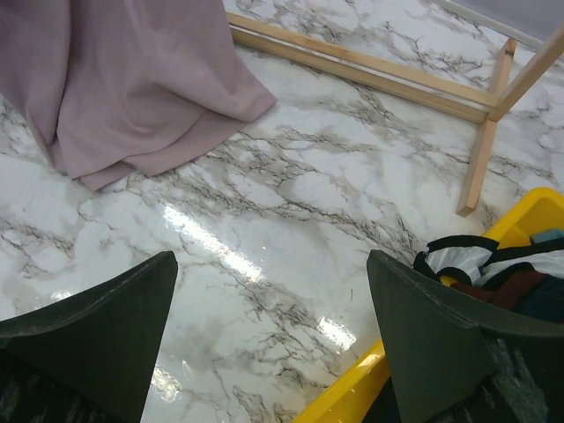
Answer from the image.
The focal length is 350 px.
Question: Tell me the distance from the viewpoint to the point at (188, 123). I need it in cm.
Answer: 41.5

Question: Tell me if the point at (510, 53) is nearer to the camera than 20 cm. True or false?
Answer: false

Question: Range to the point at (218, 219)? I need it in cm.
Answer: 39.1

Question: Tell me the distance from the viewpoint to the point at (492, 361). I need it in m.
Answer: 0.061

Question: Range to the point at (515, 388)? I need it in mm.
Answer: 57

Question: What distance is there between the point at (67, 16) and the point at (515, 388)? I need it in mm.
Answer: 450

